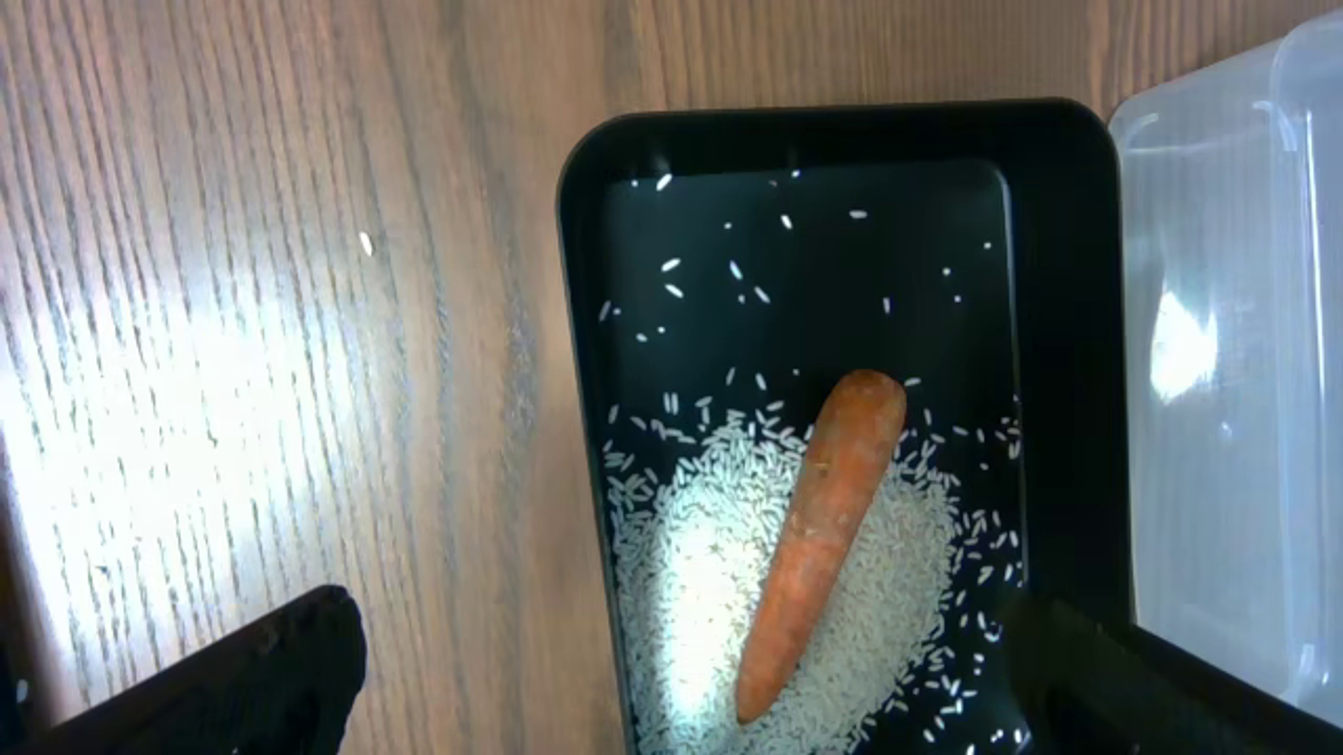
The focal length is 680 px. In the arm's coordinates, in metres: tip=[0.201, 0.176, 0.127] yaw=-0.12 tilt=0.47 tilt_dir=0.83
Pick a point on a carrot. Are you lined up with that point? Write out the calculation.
Carrot: at (861, 422)
Spot straight below the gripper: (556, 447)
Gap right in the image ≈ 0.095 m
Gap up in the image ≈ 0.009 m
Image right, in the arm's axes = (cos(yaw), sin(yaw)) = (cos(-0.12), sin(-0.12)) = (0.993, -0.120)
Image up, in the arm's axes = (-sin(yaw), cos(yaw)) = (0.120, 0.993)
Move = gap right × image right + gap up × image up = 0.095 × (0.993, -0.120) + 0.009 × (0.120, 0.993) = (0.095, -0.002) m
Target = tip + move = (0.201, 0.176) + (0.095, -0.002) = (0.296, 0.174) m
Distance to move = √(0.095² + (-0.002)²) = 0.095 m
Lined up (within 0.02 m)? 0.095 ≥ 0.02, so no
